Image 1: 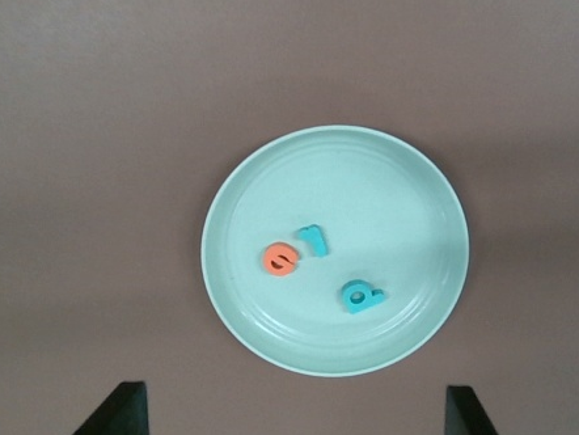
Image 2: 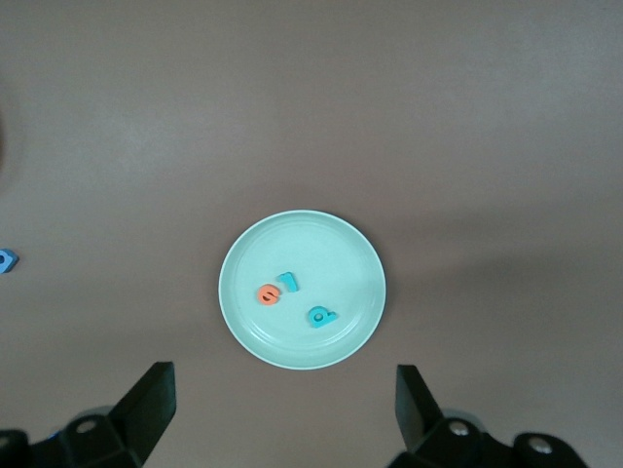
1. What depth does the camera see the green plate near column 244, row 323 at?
About 47 centimetres.
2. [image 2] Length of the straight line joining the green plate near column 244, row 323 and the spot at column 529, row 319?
About 36 centimetres.
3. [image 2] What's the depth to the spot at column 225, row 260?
About 44 centimetres.
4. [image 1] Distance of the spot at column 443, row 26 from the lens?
About 35 centimetres.
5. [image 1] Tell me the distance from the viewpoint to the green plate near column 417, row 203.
About 38 centimetres.
